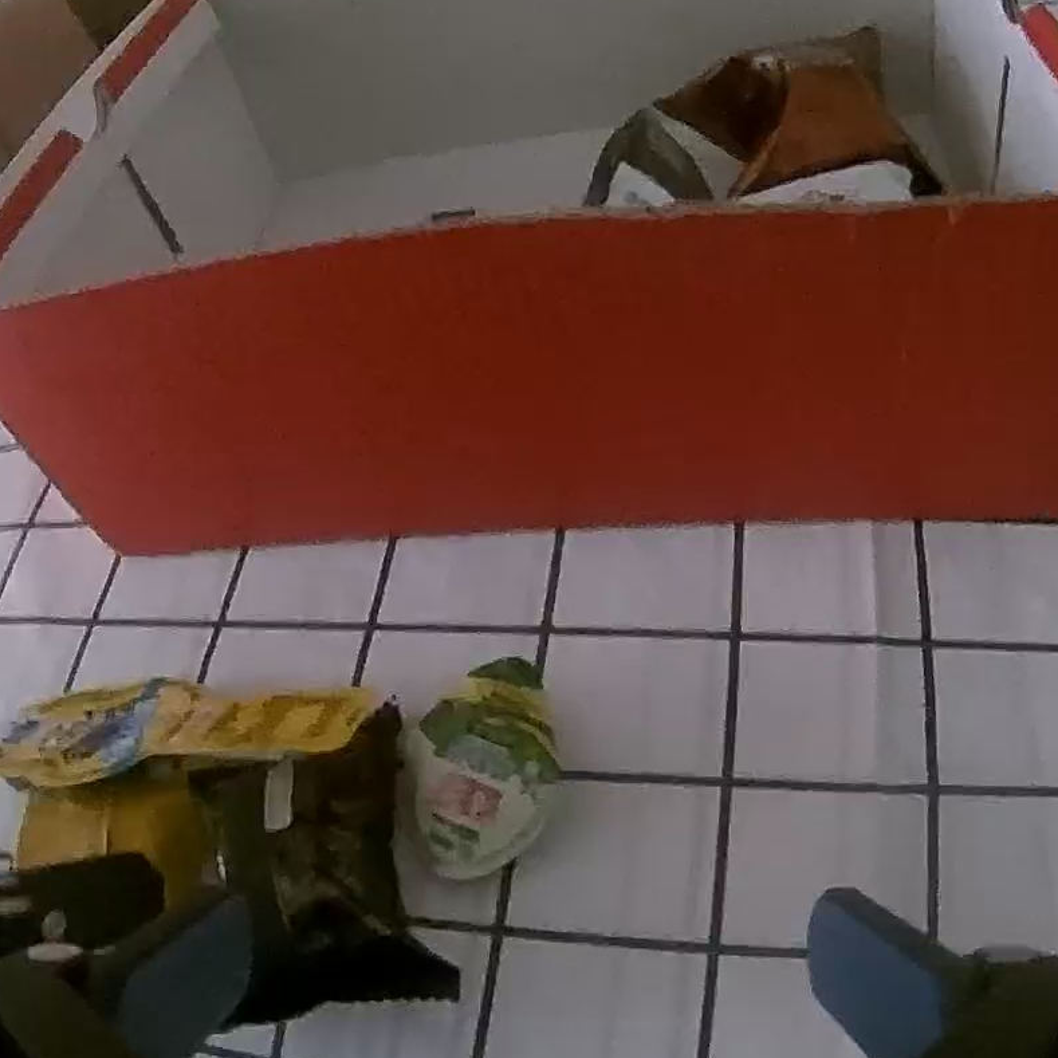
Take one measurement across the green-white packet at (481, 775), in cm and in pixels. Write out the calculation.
True size ≈ 4.5 cm
Endpoints: (460, 677), (503, 871)
Size in pixels = √((503 - 460)² + (871 - 677)²) = 199 px
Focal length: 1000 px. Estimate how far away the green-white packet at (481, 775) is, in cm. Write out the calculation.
Distance = focal length · true size / size in pixels = 1000 · 4.5 / 199 = 22.6 cm
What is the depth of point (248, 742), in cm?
22.4
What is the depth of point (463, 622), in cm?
25.8
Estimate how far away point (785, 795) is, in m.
0.218
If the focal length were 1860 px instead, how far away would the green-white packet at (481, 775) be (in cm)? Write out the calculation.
Distance = focal length · true size / size in pixels = 1860 · 4.5 / 199 = 42.1 cm
